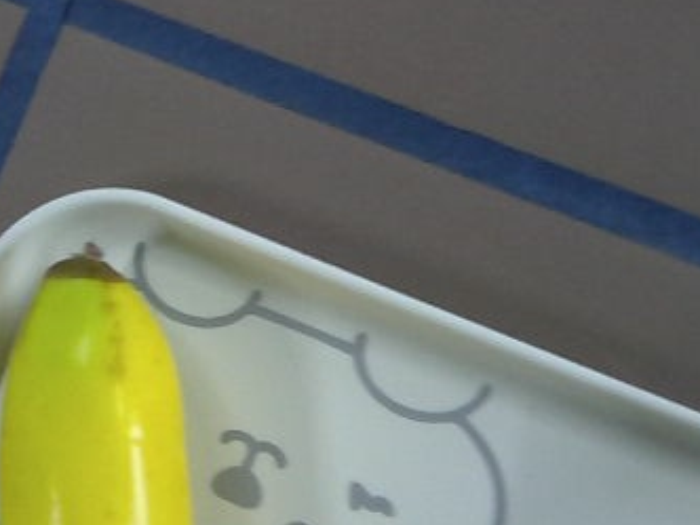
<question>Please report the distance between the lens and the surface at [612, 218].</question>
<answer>about 216 millimetres</answer>
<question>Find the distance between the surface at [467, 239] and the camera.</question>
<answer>about 218 millimetres</answer>
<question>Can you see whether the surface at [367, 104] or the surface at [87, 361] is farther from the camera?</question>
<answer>the surface at [367, 104]</answer>
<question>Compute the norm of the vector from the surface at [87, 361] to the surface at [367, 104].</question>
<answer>about 84 millimetres</answer>
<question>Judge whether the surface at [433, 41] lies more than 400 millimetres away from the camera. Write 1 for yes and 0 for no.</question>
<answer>0</answer>
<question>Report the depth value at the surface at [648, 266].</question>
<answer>about 215 millimetres</answer>
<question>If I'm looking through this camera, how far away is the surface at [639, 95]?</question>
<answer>about 216 millimetres</answer>
